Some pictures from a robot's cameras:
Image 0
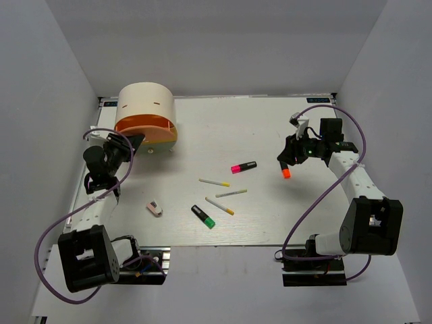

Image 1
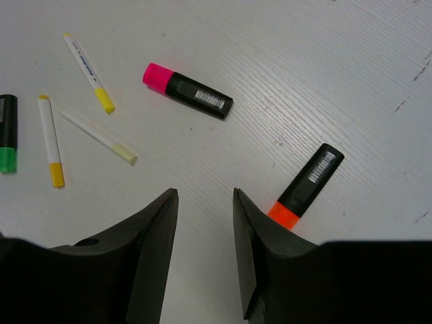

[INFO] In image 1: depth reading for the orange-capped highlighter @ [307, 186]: 252 millimetres
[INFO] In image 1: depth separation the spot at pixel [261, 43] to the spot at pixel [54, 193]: 56 millimetres
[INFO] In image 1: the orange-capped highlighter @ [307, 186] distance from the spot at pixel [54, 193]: 308 millimetres
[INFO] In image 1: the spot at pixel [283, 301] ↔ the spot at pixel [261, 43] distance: 279 millimetres
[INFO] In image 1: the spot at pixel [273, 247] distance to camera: 71 millimetres
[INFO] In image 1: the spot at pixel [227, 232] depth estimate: 281 millimetres
